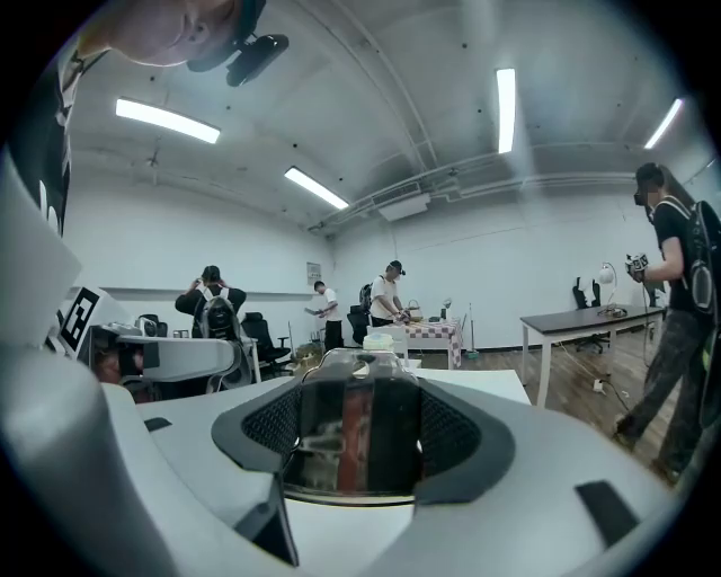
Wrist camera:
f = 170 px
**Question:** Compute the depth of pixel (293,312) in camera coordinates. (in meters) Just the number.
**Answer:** 3.43

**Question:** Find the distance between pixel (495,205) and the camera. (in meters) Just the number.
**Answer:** 2.52

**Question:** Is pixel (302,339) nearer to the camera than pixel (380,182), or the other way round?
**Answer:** pixel (380,182)

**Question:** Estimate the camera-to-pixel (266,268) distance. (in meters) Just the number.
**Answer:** 2.99

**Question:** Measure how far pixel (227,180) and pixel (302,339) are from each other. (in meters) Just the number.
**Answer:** 3.38

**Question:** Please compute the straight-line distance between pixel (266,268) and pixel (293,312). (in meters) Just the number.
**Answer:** 1.06

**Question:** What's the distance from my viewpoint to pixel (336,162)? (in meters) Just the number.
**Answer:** 2.39

